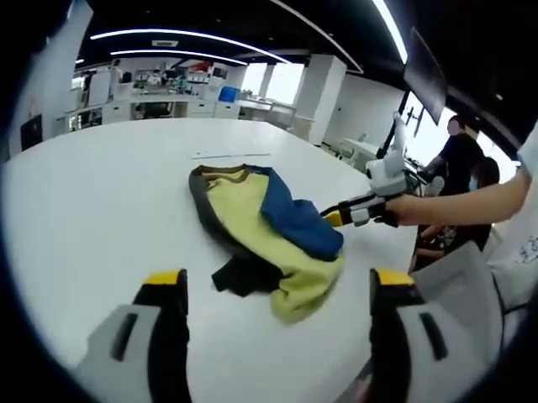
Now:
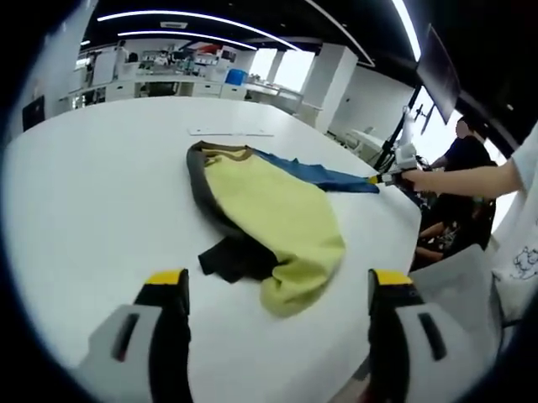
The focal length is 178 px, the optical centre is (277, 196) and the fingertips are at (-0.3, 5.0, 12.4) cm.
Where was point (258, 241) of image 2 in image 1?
[263, 258]
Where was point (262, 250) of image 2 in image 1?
[268, 266]
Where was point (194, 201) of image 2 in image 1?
[200, 225]
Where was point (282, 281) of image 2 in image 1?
[289, 292]
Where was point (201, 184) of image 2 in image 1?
[205, 208]
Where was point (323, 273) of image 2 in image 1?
[325, 281]
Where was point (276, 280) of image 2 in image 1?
[283, 291]
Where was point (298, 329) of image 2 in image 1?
[307, 333]
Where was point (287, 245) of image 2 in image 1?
[290, 260]
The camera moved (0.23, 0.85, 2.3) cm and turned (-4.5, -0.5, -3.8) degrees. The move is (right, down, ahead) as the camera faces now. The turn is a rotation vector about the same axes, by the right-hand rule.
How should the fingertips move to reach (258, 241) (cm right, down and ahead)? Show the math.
Same point in image 1: (263, 258)
Lens distortion: small
With the camera's turn undone = (263, 258) rotated by (4.5, 0.5, 3.8) degrees = (261, 242)
Disparity in x = 261 - 258 = 3 px, too small to triangulate
Estimated depth: about 19.2 cm
Right of the camera = (x - centre x) * depth / focal length = (258 - 277) * 19.2 / 178 = -2.0 cm
Down from the camera = (y - centre y) * depth / focal length = (241 - 196) * 19.2 / 178 = 4.9 cm
From the fingertips = (right, down, depth) - fingertips = (-2.0, 4.9, 19.2) - (-0.3, 5.0, 12.4) = (-1.7, -0.1, 6.8) cm
Between the fingers? no
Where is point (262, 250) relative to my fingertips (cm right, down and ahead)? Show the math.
Same point in image 1: (268, 266)
Lens distortion: small
With the camera's turn undone = (268, 266) rotated by (4.5, 0.5, 3.8) degrees = (266, 250)
Disparity in x = 266 - 262 = 4 px, too small to triangulate
Estimated depth: about 19.7 cm
Right of the camera: about -1.6 cm
Down from the camera: about 6.2 cm
From the fingertips = (right, down, depth) - fingertips = (-1.6, 6.2, 19.7) - (-0.3, 5.0, 12.4) = (-1.3, 1.2, 7.3) cm
Between the fingers? no
